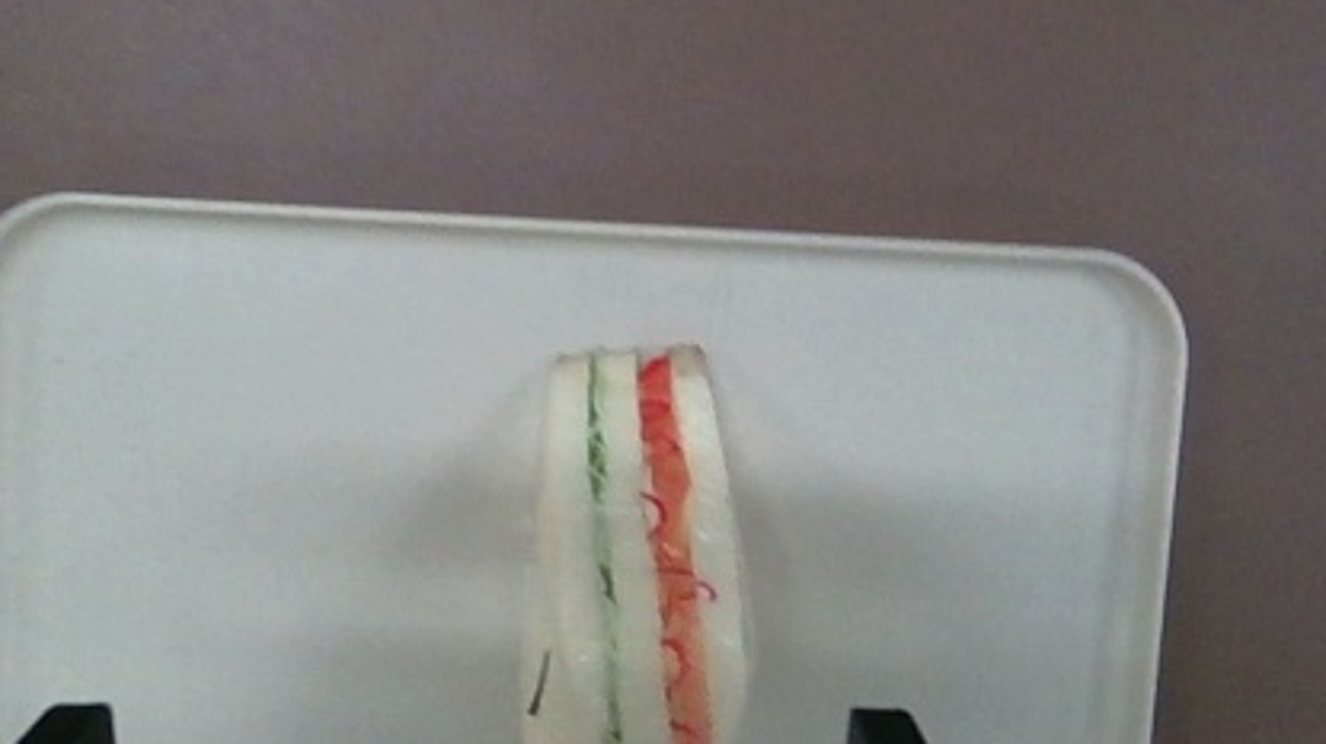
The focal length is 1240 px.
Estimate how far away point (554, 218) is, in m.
0.386
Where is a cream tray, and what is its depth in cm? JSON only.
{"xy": [193, 509], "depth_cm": 38.5}
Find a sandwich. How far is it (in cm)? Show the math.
Pixel: (637, 605)
Edge pixels: (528, 603), (746, 603)
Size in the image = 746 - 528 = 218 px
Physical size ≈ 6.3 cm
Depth = focal length · physical size / size in the image = 1240 · 6.3 / 218 = 35.8 cm
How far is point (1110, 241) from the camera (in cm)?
39.6
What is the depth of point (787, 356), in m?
0.391
